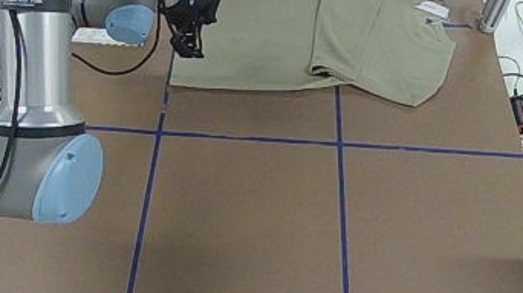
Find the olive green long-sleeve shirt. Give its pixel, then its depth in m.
(376, 23), 1.453 m
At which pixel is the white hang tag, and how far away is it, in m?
(427, 5), 1.487 m
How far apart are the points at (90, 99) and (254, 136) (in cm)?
39.1
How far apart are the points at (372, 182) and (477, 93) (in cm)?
36.8
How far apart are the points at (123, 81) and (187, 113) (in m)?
0.185
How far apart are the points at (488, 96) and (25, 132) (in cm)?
106.4
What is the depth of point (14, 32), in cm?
66.1
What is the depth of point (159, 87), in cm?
132.9
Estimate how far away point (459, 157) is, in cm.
121.9
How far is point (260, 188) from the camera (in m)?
1.171
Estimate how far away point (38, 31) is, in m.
0.663
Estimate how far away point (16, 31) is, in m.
0.660
